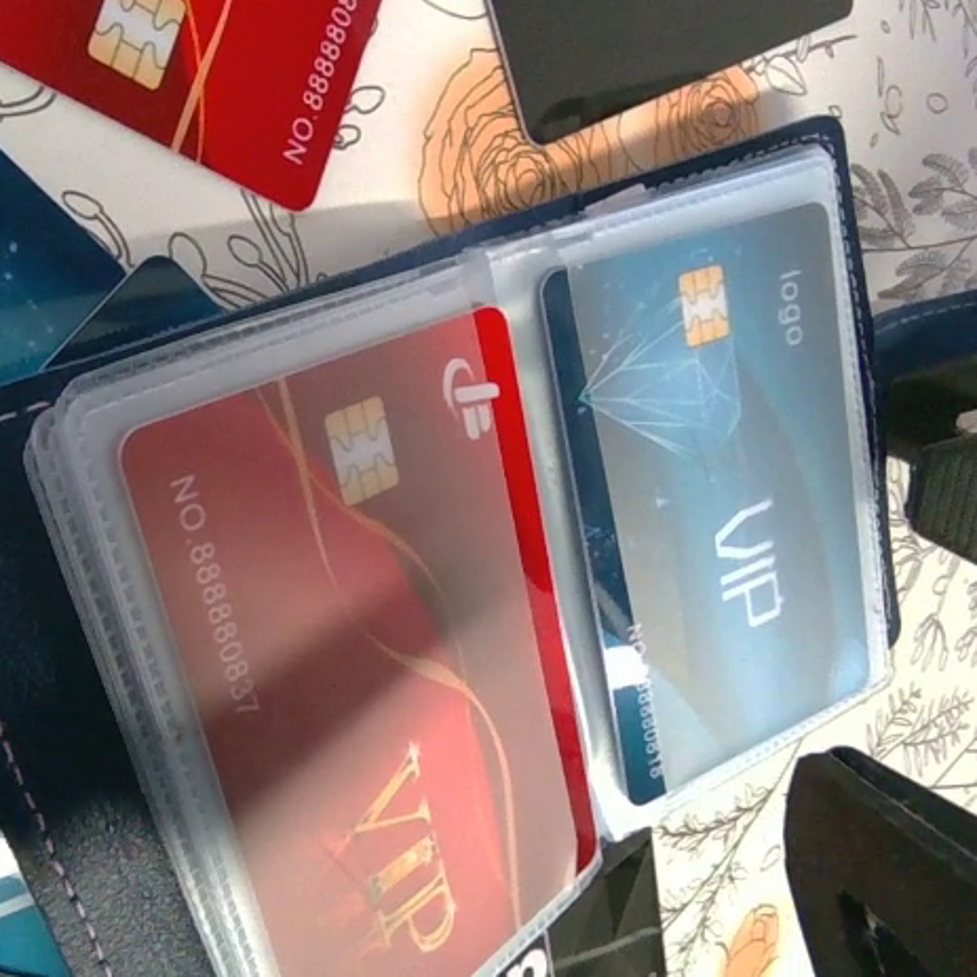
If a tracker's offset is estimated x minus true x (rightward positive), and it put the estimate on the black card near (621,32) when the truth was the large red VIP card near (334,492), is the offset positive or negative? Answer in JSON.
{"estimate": "positive"}

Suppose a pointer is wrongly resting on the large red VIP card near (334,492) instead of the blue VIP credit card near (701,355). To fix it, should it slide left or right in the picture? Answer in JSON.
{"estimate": "right"}

